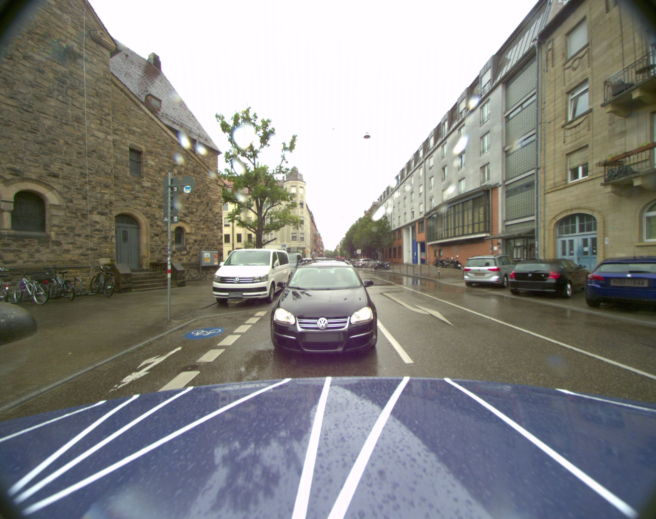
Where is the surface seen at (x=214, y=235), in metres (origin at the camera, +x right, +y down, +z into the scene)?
(-7.87, -1.83, 15.78)

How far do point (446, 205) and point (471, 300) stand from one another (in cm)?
1700

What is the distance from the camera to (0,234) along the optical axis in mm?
7451

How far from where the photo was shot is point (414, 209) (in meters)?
38.1

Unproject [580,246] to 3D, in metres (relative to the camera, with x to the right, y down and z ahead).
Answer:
(14.45, -0.91, 13.22)

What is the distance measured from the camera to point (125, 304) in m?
7.92

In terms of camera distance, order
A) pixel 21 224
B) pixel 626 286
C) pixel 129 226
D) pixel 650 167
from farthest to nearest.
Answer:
pixel 129 226 > pixel 650 167 > pixel 21 224 > pixel 626 286

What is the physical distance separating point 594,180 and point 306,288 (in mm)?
16792

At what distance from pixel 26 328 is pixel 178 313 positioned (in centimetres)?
280

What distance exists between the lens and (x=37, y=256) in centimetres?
810

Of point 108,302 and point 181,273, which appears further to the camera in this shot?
point 181,273

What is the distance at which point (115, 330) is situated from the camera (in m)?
5.33

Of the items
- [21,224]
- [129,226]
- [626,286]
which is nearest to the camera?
[626,286]

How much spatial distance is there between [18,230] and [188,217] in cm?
671

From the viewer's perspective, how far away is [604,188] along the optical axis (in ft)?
34.8

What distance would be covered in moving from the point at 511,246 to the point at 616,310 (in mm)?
13805

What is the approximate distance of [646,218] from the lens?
1015 cm

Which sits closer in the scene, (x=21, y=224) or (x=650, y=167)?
(x=21, y=224)

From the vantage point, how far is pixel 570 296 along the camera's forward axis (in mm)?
8170

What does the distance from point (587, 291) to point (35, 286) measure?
1669cm

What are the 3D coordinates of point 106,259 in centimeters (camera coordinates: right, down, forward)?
(-949, -13, 984)

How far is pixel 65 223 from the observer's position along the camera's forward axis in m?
8.70

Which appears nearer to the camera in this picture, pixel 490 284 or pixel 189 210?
pixel 490 284
